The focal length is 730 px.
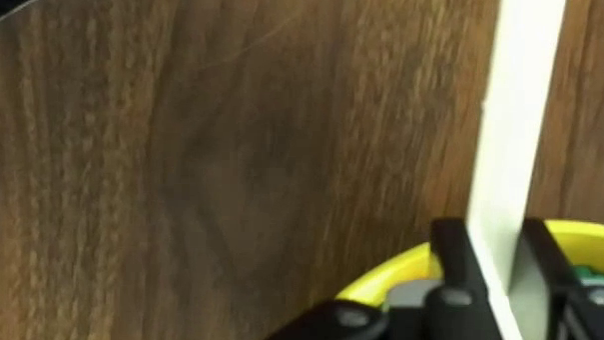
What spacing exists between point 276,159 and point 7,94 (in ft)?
0.316

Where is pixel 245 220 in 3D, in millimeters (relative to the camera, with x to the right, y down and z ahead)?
(-20, 18, 262)

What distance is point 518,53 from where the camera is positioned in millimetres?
136

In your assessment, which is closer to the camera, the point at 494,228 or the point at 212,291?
the point at 494,228

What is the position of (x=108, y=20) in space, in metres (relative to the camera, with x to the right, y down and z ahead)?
(-0.068, -0.052, 0.266)

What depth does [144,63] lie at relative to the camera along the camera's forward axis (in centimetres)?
26.5

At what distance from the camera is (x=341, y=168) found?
26.1 cm

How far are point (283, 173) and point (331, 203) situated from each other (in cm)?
2.0

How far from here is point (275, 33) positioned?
0.865 feet

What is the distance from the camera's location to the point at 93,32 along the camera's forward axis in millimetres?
266

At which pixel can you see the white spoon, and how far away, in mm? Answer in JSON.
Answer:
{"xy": [523, 72], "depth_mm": 138}

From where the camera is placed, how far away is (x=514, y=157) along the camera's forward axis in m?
0.148

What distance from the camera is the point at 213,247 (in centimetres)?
26.2

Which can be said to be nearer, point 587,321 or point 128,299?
point 587,321

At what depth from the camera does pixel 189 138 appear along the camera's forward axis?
26.4 cm

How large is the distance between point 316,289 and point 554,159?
0.097 m

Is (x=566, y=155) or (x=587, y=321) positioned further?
(x=566, y=155)

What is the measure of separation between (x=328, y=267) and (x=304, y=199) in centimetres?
2.6
